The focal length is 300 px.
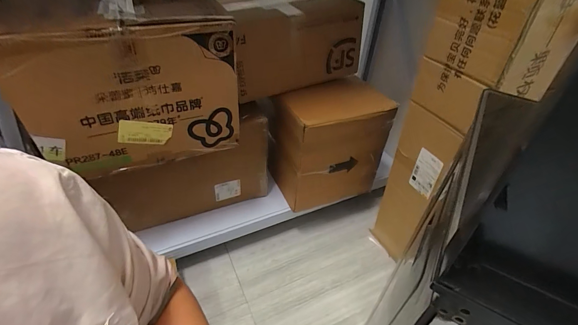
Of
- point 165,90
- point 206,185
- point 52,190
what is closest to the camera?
point 52,190

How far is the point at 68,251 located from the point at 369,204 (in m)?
1.135

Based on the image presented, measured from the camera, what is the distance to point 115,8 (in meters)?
0.596

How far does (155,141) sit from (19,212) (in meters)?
0.473

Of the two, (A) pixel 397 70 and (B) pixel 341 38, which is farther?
(A) pixel 397 70

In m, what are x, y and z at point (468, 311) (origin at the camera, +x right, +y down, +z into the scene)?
(0.101, 0.084, 0.167)

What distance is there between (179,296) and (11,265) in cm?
22.9

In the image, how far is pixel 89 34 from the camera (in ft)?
1.582

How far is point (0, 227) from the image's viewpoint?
18.4cm

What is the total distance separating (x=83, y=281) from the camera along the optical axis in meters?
0.219

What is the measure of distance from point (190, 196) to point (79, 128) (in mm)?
436

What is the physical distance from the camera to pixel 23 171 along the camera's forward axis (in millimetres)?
206

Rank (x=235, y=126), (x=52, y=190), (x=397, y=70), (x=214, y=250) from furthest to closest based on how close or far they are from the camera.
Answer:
(x=397, y=70) → (x=214, y=250) → (x=235, y=126) → (x=52, y=190)

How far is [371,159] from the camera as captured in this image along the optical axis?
0.943 meters

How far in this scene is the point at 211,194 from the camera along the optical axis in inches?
38.06

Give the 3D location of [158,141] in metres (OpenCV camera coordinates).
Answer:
(-0.283, -0.047, 0.645)

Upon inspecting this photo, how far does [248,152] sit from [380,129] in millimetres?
402

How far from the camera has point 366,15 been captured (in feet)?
3.417

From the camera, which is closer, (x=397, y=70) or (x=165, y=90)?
(x=165, y=90)

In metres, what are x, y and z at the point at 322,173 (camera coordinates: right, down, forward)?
(0.105, 0.035, 0.917)

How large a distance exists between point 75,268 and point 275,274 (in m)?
0.832

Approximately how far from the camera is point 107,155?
61.7cm

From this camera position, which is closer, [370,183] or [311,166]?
[311,166]
